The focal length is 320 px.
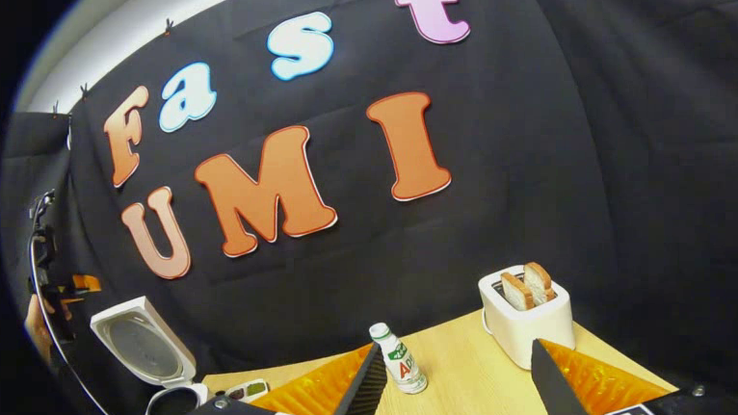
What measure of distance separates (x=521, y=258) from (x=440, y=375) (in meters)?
0.46

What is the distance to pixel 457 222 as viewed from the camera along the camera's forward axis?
0.80m

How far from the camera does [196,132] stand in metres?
0.77

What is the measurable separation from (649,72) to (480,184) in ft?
1.92

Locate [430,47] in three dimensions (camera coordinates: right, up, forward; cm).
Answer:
(14.4, 51.7, 75.7)

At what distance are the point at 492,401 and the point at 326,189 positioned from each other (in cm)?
66.0

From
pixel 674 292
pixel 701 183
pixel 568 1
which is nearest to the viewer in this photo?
pixel 701 183

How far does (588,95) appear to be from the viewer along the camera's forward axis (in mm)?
675

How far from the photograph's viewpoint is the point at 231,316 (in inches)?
32.23

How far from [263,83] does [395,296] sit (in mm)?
765

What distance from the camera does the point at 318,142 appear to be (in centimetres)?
78.1

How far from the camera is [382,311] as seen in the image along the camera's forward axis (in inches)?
32.75

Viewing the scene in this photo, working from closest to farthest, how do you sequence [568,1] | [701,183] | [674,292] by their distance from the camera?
[701,183]
[674,292]
[568,1]

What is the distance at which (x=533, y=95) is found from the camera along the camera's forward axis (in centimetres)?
74.5

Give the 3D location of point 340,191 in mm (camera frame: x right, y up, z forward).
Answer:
(-75, 47, 795)

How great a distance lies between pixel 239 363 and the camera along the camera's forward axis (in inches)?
32.65

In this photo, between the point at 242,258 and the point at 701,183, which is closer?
the point at 701,183

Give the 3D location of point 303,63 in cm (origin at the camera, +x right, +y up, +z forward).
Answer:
(-21.0, 44.7, 76.5)

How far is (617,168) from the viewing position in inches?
25.25

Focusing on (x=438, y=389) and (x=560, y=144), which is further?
(x=560, y=144)

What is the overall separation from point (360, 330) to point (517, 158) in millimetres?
725

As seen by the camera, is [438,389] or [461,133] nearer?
[438,389]

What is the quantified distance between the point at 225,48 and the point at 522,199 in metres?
1.04
